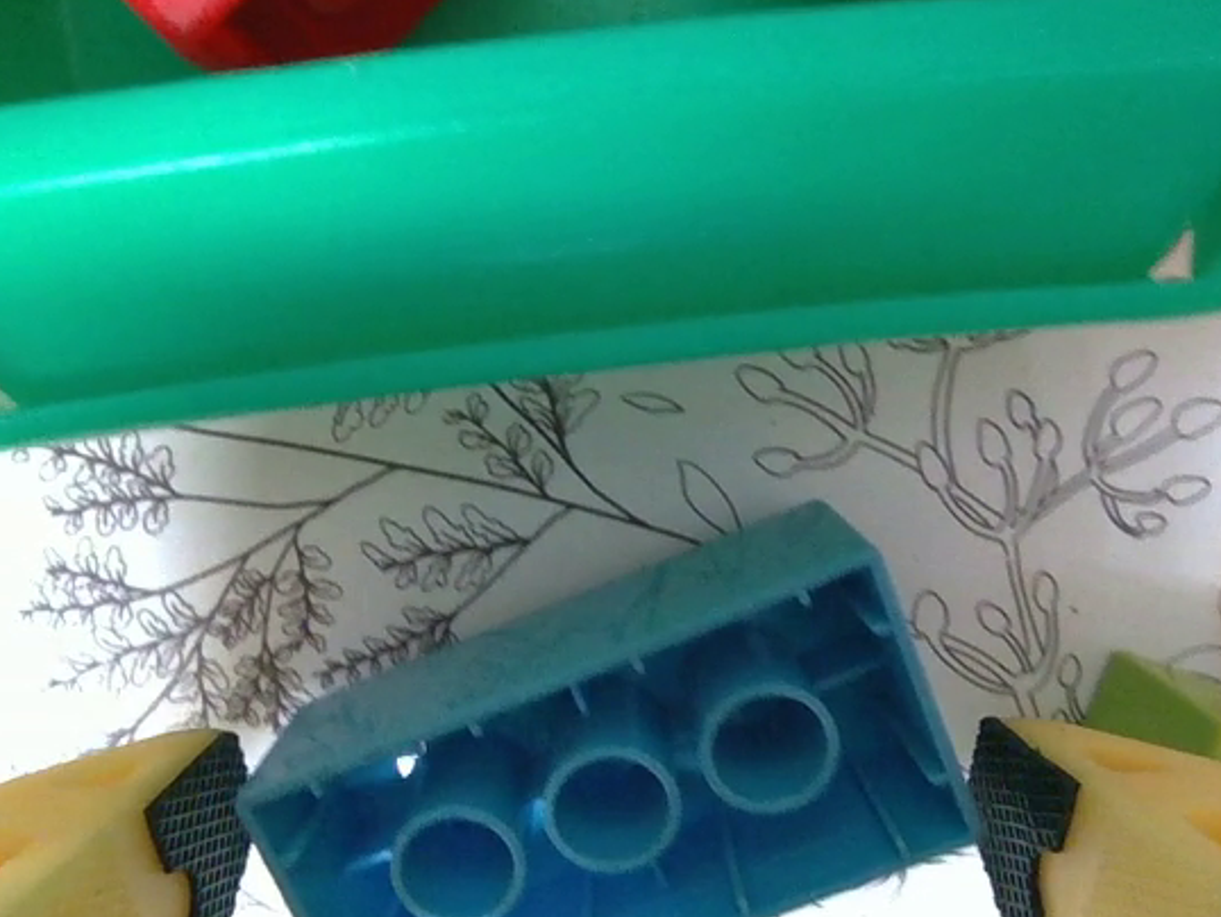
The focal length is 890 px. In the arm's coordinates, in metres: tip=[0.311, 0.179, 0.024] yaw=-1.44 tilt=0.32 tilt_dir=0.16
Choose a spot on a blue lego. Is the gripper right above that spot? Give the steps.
Blue lego: pixel (616, 727)
Going straight down, the gripper lands at: (610, 765)
Gap right in the image: about 0.001 m
Gap up in the image: about 0.008 m
Image right, in the arm's axes = (cos(yaw), sin(yaw)) = (cos(-1.44), sin(-1.44)) = (0.130, -0.991)
Image up, in the arm's axes = (-sin(yaw), cos(yaw)) = (0.991, 0.130)
Move = gap right * image right + gap up * image up = 0.001 * (0.130, -0.991) + 0.008 * (0.991, 0.130) = (0.008, 0.000) m
New position = tip + move = (0.311, 0.179) + (0.008, 0.000) = (0.319, 0.179) m
Length of the move = sqrt(0.008^2 + 0.000^2) = 0.008 m
Lined up (within 0.02 m)? 0.008 < 0.02, so yes
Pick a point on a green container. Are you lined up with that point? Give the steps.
Green container: pixel (550, 203)
Going straight down, the gripper lands at: (610, 765)
Gap right in the image: about -0.003 m
Gap up in the image: about 0.054 m
Image right, in the arm's axes = (cos(yaw), sin(yaw)) = (cos(-1.44), sin(-1.44)) = (0.130, -0.991)
Image up, in the arm's axes = (-sin(yaw), cos(yaw)) = (0.991, 0.130)
Move = gap right * image right + gap up * image up = -0.003 * (0.130, -0.991) + 0.054 * (0.991, 0.130) = (0.053, 0.010) m
New position = tip + move = (0.311, 0.179) + (0.053, 0.010) = (0.364, 0.189) m
Length of the move = sqrt(0.053^2 + 0.010^2) = 0.054 m
Lined up (within 0.02 m)? 0.054 >= 0.02, so no
